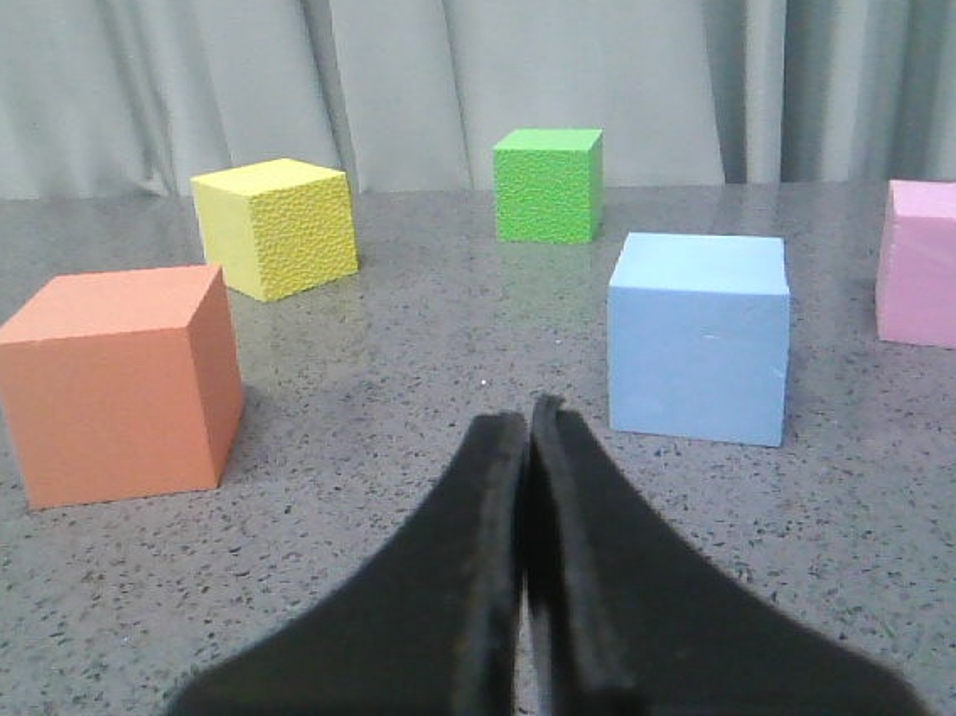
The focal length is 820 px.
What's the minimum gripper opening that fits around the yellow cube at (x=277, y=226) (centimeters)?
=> About 8.4 centimeters, judging by the image.
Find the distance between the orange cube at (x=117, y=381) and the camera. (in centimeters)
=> It's about 26.7 centimeters away.
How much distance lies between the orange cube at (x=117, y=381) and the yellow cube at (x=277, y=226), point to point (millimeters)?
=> ~182 millimeters
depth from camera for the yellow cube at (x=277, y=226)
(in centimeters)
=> Maybe 43.9 centimeters.
